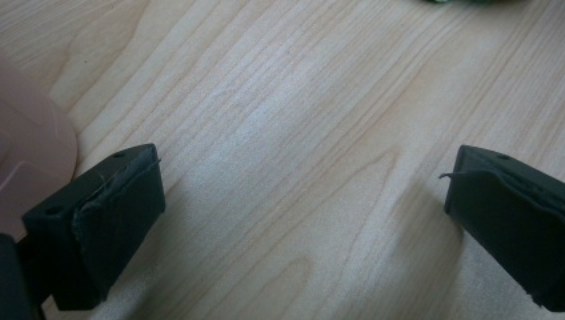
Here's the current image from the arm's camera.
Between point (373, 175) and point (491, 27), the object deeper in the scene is point (491, 27).
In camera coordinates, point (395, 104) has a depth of 4.4 inches.
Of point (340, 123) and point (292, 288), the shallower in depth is point (292, 288).
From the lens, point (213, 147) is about 4.1 inches away.
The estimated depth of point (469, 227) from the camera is 3.1 inches.
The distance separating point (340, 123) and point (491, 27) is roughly 3.4 inches.
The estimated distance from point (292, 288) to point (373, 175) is 1.8 inches.
